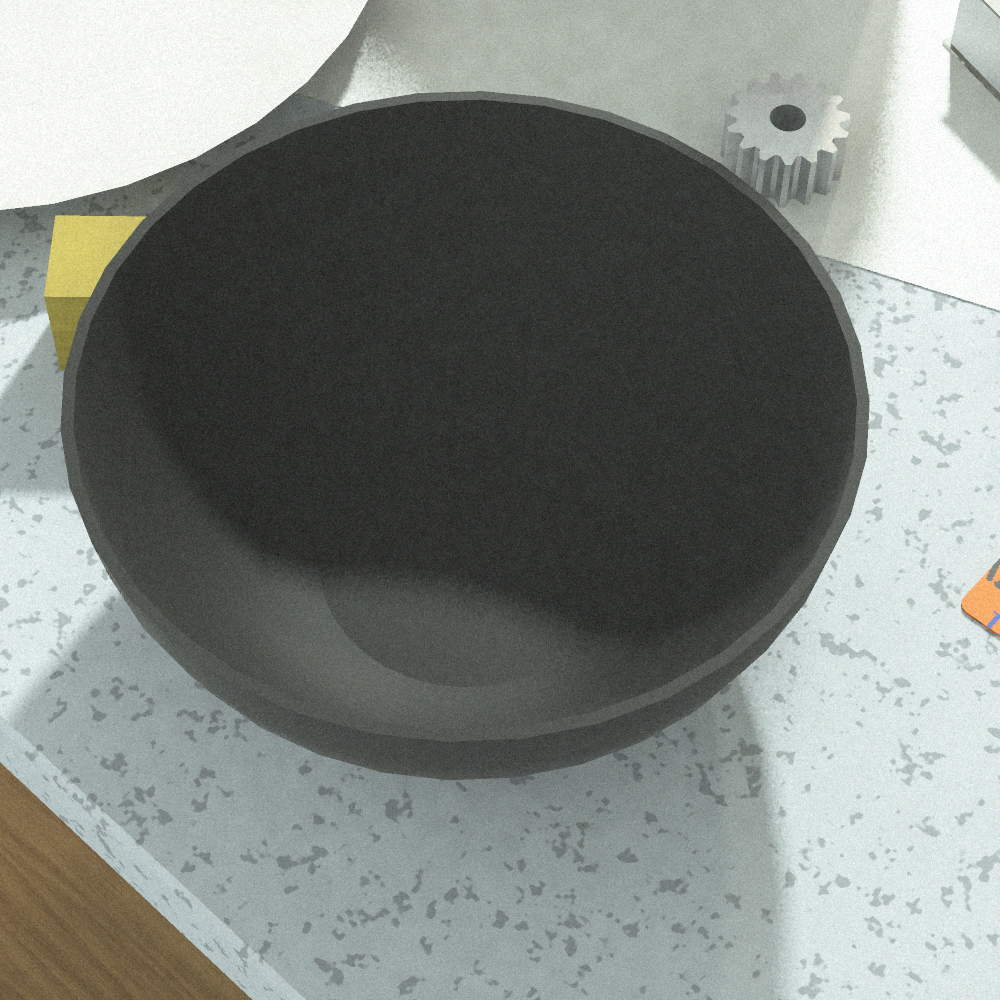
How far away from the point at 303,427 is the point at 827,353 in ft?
0.472

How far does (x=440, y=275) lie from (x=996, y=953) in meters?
0.228

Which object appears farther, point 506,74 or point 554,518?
point 506,74

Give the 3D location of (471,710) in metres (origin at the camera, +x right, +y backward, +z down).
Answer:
(-0.007, -0.631, 0.052)

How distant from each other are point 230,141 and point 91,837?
22.0 cm

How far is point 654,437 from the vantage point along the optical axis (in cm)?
67.0

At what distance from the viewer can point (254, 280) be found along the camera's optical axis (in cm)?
66.1

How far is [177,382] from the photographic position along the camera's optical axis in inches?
25.50

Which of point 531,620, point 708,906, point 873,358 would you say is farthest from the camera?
point 873,358

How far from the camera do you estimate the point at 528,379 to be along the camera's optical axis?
2.245ft

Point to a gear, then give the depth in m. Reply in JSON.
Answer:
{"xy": [785, 138], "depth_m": 0.723}

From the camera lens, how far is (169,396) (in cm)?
64.5

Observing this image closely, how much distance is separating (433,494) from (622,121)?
110 mm

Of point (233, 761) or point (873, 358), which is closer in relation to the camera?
point (233, 761)

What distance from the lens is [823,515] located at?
604 mm

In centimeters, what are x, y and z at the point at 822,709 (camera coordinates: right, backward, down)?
(8.1, -64.0, 5.3)

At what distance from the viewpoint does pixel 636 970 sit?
0.600 meters

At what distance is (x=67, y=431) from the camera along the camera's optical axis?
590 millimetres
